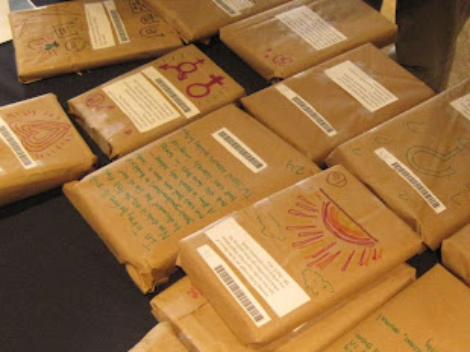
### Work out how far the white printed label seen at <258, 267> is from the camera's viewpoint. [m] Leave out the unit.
0.785

